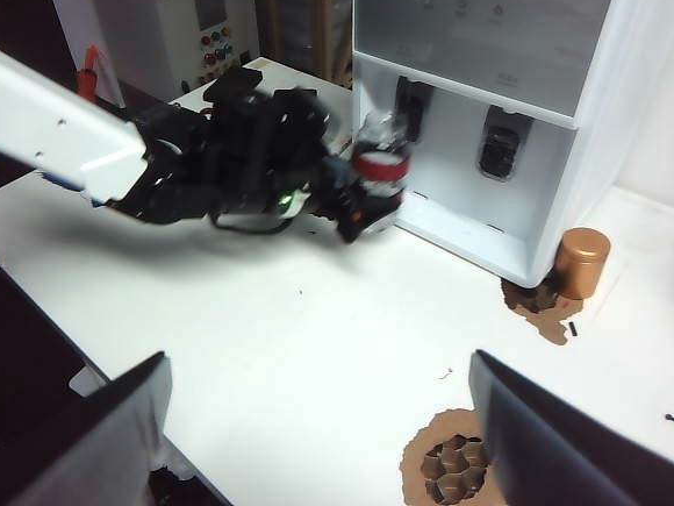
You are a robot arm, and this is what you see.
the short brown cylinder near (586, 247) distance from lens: 54.1 centimeters
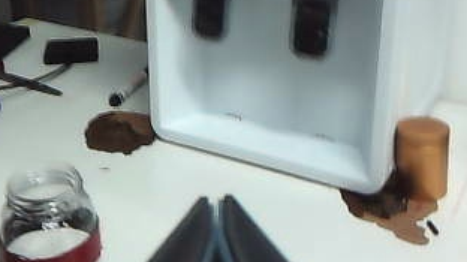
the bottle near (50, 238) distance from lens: 40.9 centimeters
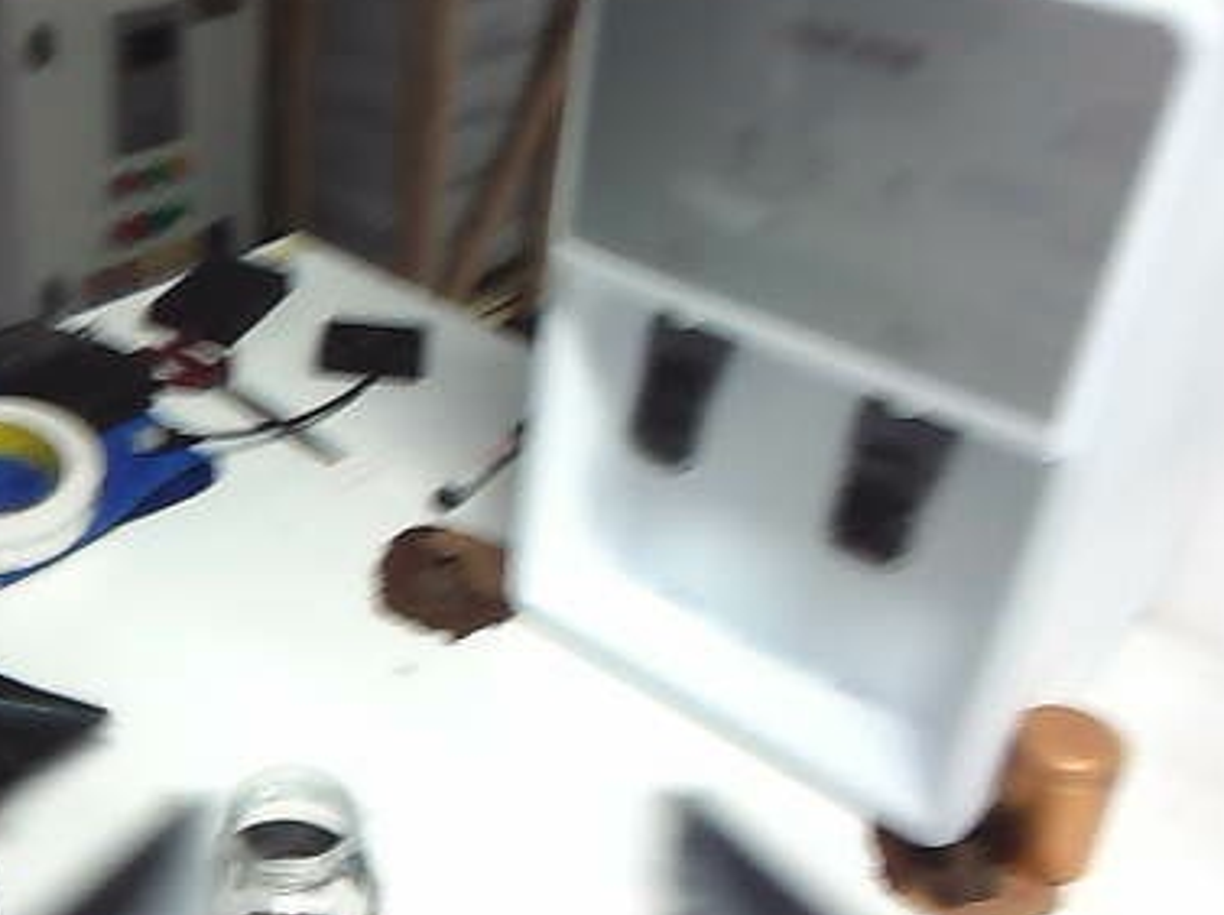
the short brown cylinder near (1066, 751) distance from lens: 63.0 centimeters
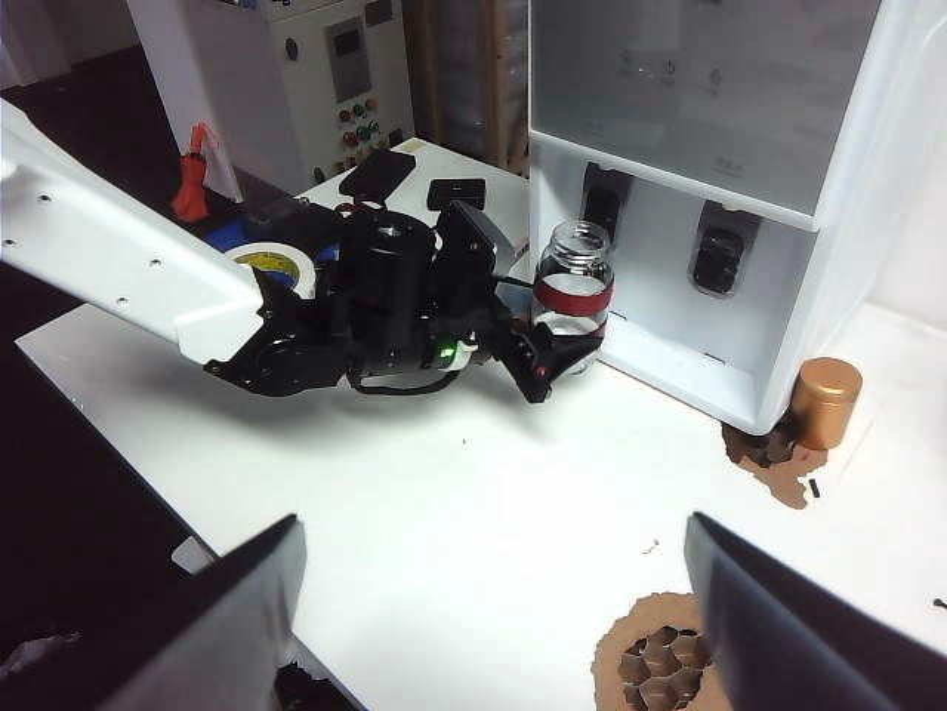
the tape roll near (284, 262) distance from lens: 73.6 centimeters
